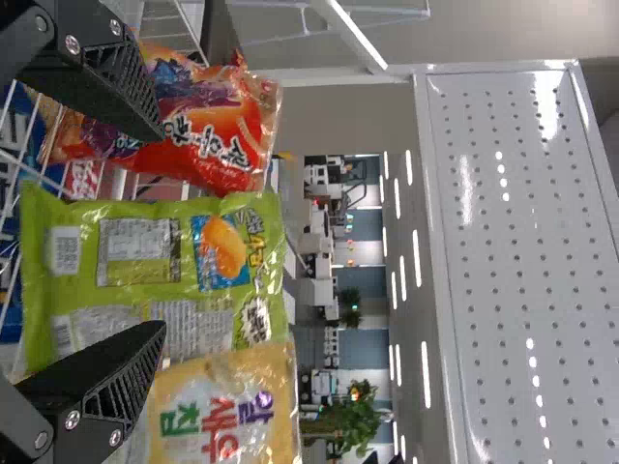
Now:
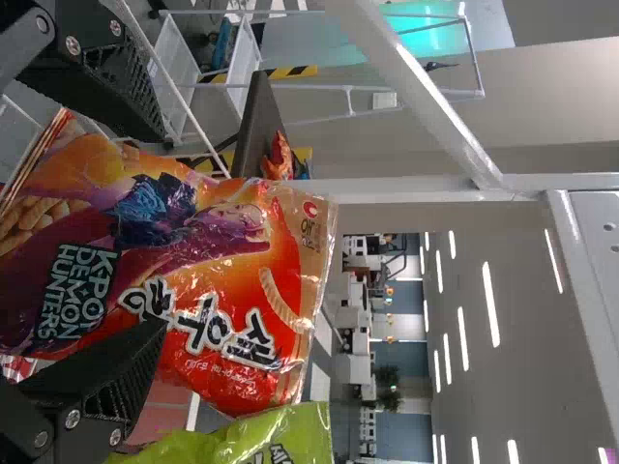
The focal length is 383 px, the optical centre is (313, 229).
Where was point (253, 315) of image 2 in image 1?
[234, 140]
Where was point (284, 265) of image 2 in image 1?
[251, 116]
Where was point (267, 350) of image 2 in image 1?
[243, 159]
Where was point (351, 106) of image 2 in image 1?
[305, 25]
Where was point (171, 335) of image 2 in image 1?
[189, 147]
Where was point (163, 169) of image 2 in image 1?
[171, 57]
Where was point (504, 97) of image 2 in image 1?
[450, 20]
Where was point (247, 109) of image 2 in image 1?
[205, 29]
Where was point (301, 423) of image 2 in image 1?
[264, 200]
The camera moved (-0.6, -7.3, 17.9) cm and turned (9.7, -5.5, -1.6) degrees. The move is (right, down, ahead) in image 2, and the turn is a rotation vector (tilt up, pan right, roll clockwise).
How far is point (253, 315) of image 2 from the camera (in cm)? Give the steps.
Same point in image 1: (234, 140)
Lens distortion: small
Without the rotation = (234, 140) rotated by (-9.7, 5.5, 1.6) degrees = (275, 206)
Shift in y = 206 − 315 = -109 px
Pixels from centre = 206 − 229 = -23 px
Depth = (focal length × move down − pixels from centre × move ahead) / shift = (383 × (-7.3) − (-23) × 17.9) / (-109) = (-2795.9 − (-411.7)) / (-109) = -2384.2 / (-109) = 21.9 cm
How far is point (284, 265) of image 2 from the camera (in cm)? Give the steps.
Same point in image 1: (251, 116)
Lens distortion: small
Without the rotation = (251, 116) rotated by (-9.7, 5.5, 1.6) degrees = (292, 183)
Shift in y = 183 − 265 = -82 px
Pixels from centre = 183 − 229 = -46 px
Depth = (focal length × move down − pixels from centre × move ahead) / shift = (383 × (-7.3) − (-46) × 17.9) / (-82) = (-2795.9 − (-823.4)) / (-82) = -1972.5 / (-82) = 24.1 cm
